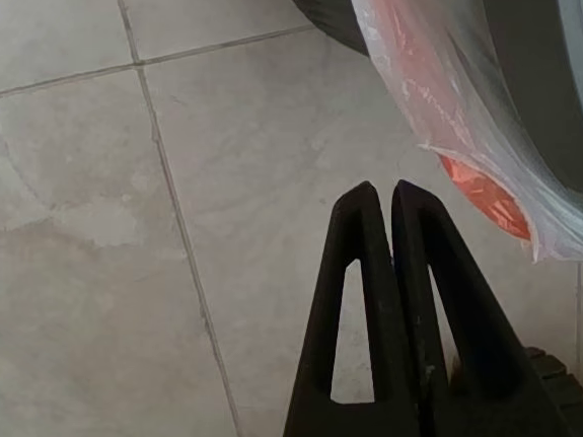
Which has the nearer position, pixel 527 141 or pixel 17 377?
pixel 527 141

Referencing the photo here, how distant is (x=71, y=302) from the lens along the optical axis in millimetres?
415

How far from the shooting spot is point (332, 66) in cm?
41.5

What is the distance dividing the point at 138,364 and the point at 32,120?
0.560 feet

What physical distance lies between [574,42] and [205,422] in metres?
0.414

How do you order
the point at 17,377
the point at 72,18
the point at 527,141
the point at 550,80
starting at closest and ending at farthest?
the point at 550,80 < the point at 527,141 < the point at 72,18 < the point at 17,377

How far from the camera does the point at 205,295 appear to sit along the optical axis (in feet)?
1.441

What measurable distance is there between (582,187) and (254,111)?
291 millimetres

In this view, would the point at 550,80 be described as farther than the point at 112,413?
No

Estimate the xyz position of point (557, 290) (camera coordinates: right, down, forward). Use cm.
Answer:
(23.1, 6.3, 56.1)

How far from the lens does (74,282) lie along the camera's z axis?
41.2 centimetres

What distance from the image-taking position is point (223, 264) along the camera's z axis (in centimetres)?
43.7

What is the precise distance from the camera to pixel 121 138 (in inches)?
15.44

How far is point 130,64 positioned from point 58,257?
12.3 centimetres

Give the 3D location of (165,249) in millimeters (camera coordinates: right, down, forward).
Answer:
(-80, 20, 422)

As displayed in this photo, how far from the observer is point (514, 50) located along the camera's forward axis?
0.123m

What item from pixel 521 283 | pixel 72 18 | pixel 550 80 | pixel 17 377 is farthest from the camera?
pixel 521 283

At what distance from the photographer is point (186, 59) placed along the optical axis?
1.273 ft

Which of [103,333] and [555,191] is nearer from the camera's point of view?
[555,191]

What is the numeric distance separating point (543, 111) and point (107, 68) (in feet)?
0.983

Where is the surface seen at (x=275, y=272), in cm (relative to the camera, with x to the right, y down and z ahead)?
(-1.1, 3.7, 44.9)

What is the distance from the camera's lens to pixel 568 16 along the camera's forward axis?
10.9 cm
